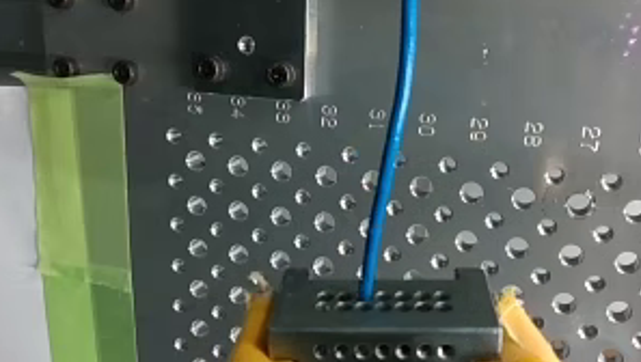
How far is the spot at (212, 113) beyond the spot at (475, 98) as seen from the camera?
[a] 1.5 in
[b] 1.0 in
a
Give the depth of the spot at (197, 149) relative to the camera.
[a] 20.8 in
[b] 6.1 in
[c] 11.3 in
c
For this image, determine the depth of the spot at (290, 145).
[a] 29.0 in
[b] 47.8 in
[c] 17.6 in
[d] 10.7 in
d
